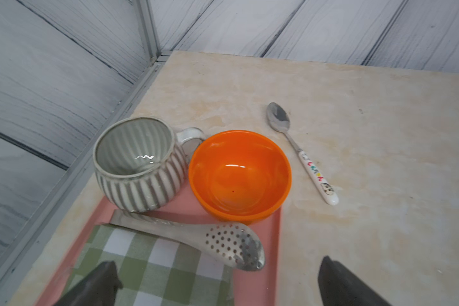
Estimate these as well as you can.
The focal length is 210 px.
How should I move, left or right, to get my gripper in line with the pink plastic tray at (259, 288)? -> Right
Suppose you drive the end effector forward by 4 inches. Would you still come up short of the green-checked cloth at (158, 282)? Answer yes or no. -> No
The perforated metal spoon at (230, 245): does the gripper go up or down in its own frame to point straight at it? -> Down
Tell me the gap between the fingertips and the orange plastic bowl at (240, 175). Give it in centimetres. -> Approximately 18.1 centimetres
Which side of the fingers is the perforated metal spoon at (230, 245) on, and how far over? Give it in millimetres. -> Right by 15 millimetres
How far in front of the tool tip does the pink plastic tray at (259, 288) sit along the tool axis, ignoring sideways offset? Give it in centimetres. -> Approximately 6.8 centimetres
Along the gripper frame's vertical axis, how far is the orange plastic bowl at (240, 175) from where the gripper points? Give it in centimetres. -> Down by 6.6 centimetres
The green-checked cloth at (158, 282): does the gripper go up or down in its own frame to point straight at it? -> Down
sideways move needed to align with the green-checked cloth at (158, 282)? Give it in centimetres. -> Left by 5.0 centimetres
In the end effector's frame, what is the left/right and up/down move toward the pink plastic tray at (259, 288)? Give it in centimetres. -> Right by 4.6 centimetres / down by 12.6 centimetres
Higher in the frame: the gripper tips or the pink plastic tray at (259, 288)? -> The gripper tips
